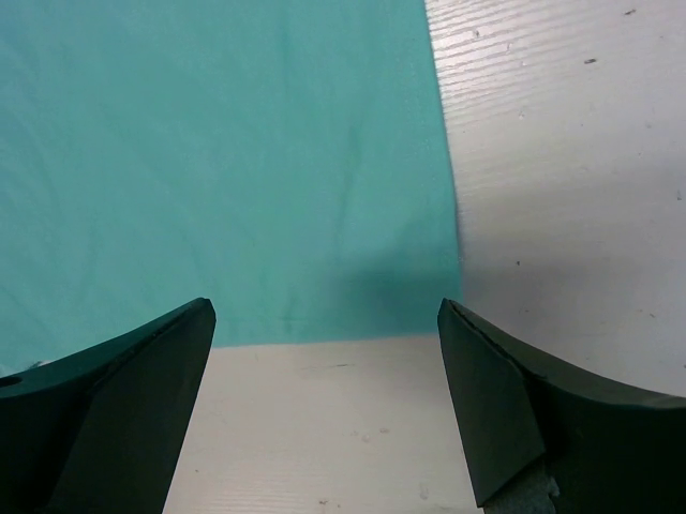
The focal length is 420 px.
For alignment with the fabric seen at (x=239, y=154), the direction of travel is left.
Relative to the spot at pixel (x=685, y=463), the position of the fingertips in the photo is higher.
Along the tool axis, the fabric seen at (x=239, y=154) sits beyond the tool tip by 12.3 cm.
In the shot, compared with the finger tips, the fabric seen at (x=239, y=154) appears higher.
